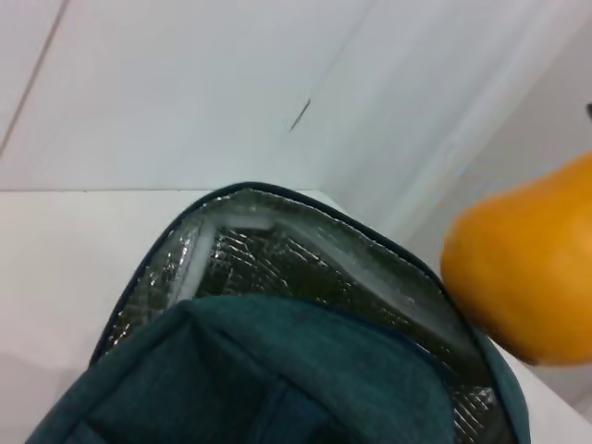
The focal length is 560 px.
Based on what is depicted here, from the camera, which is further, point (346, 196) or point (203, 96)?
point (346, 196)

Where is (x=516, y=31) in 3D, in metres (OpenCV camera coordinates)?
(0.463, -0.395, 1.165)

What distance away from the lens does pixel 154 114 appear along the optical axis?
527 mm

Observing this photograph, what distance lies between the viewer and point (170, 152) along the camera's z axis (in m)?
0.587

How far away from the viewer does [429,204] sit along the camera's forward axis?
1.736 m

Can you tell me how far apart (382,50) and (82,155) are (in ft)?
1.470

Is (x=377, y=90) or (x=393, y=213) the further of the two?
(x=393, y=213)

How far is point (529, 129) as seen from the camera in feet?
5.616

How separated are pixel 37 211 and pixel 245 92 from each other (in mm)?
248

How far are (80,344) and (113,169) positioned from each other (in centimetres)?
20.9

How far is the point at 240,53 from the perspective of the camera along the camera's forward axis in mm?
555

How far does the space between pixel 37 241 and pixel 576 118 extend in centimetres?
162.7

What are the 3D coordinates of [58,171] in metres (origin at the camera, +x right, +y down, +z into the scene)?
(-0.200, -0.046, 0.492)

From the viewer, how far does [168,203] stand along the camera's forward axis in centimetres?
61.6

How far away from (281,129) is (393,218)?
838 millimetres

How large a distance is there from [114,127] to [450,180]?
138.5 centimetres

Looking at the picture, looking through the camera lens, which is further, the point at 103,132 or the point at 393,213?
the point at 393,213

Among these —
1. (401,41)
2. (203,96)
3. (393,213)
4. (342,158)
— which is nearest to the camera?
(203,96)

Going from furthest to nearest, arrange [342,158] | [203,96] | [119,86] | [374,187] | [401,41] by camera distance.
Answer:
[374,187]
[342,158]
[401,41]
[203,96]
[119,86]

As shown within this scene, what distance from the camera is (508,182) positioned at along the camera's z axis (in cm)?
175.6

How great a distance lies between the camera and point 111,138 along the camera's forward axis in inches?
20.06

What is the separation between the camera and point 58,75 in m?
0.423

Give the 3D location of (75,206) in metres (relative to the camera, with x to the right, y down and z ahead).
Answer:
(-0.193, -0.016, 0.509)
